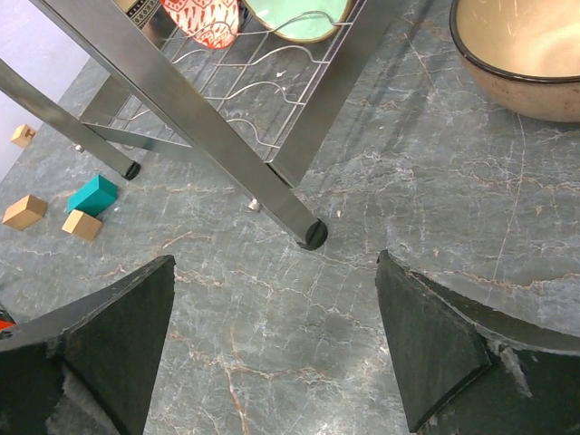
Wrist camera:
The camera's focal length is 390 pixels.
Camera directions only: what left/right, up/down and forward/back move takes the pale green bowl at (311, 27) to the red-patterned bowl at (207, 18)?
0.102 metres to the left / 0.054 metres up / 0.090 metres forward
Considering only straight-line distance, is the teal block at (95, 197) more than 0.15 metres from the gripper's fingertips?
yes
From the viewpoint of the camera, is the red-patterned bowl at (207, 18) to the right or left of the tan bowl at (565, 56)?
left
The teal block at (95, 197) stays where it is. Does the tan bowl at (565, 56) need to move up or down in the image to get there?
down
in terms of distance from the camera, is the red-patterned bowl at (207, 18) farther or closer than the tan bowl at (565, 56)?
farther
